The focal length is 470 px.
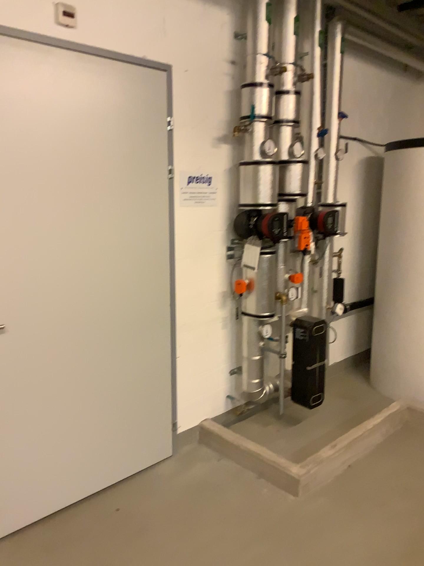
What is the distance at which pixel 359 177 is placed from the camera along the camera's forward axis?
406 centimetres

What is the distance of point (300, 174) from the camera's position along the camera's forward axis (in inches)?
116

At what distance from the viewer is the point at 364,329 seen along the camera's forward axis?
4.38 m

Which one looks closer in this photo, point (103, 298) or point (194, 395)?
point (103, 298)

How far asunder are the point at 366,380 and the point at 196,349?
1.87 m

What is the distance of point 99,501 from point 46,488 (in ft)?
1.02

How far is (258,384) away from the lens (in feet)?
10.3

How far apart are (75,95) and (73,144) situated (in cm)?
22

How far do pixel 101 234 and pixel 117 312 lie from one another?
1.37 ft

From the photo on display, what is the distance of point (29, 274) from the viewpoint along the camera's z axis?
6.91 ft

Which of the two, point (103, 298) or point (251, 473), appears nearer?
point (103, 298)

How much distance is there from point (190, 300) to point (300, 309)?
87 centimetres

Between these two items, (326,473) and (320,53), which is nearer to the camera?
(326,473)

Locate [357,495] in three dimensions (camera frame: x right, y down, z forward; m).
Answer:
(0.78, 1.16, 2.50)

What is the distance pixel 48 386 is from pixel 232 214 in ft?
4.85

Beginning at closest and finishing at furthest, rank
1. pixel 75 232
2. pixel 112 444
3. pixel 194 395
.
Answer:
pixel 75 232 → pixel 112 444 → pixel 194 395

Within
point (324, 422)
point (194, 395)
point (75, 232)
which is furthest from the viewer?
point (324, 422)

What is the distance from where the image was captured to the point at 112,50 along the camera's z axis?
2227 millimetres

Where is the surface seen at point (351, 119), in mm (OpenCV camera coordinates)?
(1177, -1321, 3945)

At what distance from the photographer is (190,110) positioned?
8.74 feet

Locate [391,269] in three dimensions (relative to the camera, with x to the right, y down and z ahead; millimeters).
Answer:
(1381, -54, 3605)

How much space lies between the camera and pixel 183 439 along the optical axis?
297cm

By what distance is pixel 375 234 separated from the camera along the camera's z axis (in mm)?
4105
